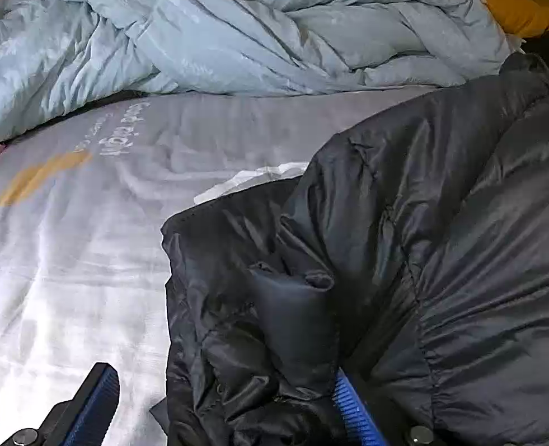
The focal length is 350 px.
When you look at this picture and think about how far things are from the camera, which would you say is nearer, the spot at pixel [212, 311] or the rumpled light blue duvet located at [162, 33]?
That would be the spot at pixel [212, 311].
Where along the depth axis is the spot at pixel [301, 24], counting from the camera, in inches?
Approximately 20 in.
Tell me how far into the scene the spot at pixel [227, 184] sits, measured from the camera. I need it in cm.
Roughly 30 cm from the viewpoint.
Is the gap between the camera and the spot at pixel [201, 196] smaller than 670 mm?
yes
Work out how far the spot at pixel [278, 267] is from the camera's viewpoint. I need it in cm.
Looks like 11 cm.
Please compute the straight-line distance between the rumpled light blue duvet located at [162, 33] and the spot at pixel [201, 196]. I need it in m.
Around 0.37 m.
